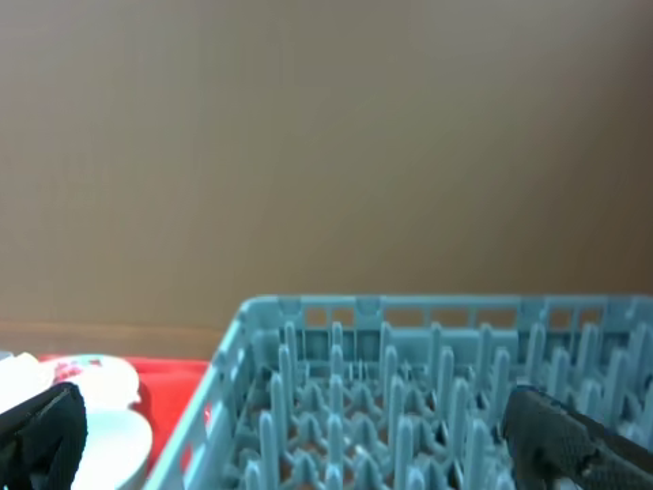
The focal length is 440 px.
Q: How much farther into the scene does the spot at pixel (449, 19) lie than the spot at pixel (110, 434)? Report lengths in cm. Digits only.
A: 13.5
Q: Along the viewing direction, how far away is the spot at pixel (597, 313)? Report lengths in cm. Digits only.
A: 53.1
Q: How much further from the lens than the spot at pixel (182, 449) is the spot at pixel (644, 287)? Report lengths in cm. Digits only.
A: 31.1
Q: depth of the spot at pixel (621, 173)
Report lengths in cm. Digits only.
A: 57.5
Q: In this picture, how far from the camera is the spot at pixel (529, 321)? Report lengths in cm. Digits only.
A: 53.3
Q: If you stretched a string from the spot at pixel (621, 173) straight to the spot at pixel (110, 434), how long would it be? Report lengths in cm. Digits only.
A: 65.6
